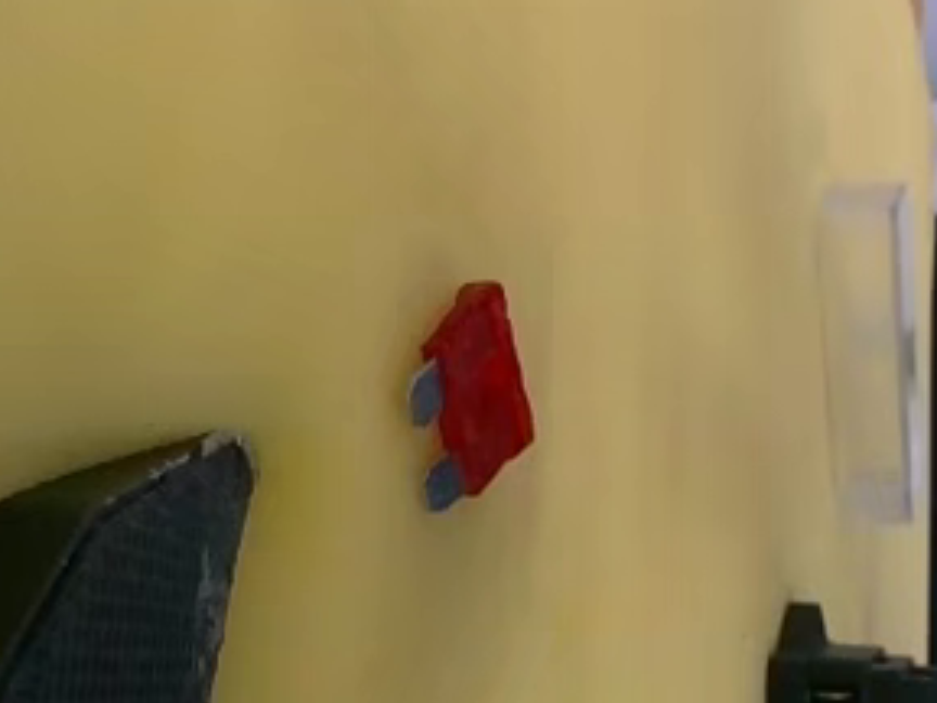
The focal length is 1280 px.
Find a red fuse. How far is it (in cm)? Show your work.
Pixel: (466, 388)
Endpoints: (452, 307), (484, 489)
Size in pixels = √((484 - 452)² + (489 - 307)²) = 185 px
Real size ≈ 2.0 cm
Distance from the camera = focal length × real size / size in pixels = 1280 × 2.0 / 185 = 13.8 cm
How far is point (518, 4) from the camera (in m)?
0.154
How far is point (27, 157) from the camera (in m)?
0.081
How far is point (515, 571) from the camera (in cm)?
14.6
